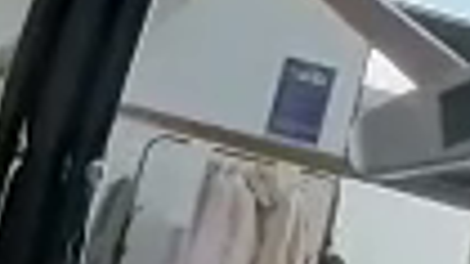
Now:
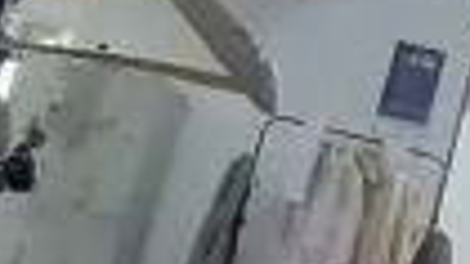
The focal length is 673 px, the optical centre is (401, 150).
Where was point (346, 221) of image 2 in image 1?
[239, 246]
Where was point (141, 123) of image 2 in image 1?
hidden
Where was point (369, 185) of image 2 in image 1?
[261, 208]
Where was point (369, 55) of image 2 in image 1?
[257, 72]
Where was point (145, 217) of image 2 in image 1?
hidden
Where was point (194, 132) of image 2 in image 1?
hidden
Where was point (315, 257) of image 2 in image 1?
out of view
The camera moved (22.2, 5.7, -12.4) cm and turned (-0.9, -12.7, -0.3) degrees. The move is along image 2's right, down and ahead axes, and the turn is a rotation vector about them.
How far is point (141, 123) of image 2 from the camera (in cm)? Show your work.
Same point in image 1: hidden, so can't triangulate
Depth by eye ≈ 353.0 cm
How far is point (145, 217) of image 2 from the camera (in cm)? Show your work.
Same point in image 1: hidden, so can't triangulate
Depth by eye ≈ 374.1 cm
